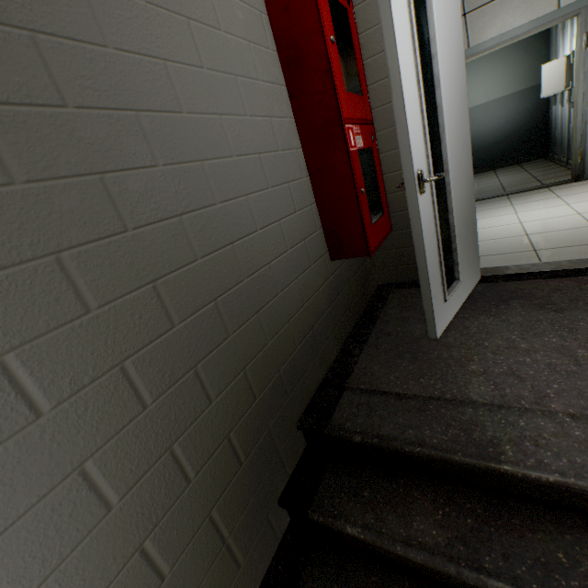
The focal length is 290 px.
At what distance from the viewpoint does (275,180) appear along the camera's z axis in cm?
155

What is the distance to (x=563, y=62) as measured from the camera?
4867 millimetres

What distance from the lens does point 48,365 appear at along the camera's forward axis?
703 millimetres

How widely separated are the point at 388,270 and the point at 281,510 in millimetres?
2164

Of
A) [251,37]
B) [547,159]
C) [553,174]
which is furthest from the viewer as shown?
[547,159]

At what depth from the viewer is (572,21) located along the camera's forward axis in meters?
4.85

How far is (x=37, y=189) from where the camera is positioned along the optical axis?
706 millimetres

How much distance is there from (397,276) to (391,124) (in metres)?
1.30

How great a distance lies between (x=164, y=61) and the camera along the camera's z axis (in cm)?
103

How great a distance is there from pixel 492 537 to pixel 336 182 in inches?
70.2

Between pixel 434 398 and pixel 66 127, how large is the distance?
69.0 inches

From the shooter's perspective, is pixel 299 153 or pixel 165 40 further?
pixel 299 153

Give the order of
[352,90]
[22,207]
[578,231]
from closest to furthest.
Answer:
[22,207] < [352,90] < [578,231]

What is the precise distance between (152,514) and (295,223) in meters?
1.41

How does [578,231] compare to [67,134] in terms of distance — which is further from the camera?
[578,231]

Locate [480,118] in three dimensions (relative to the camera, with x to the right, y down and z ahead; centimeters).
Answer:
(467, -437, 735)

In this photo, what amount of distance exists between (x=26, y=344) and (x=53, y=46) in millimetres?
754

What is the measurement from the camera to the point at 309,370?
1.72m

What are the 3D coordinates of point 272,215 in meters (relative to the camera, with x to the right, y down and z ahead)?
(-0.11, -0.40, 1.51)

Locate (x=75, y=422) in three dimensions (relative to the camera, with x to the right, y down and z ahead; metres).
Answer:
(-0.55, 0.32, 0.74)

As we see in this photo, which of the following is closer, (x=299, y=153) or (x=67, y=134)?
(x=67, y=134)

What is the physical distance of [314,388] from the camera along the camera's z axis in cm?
176

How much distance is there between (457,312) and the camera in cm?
210
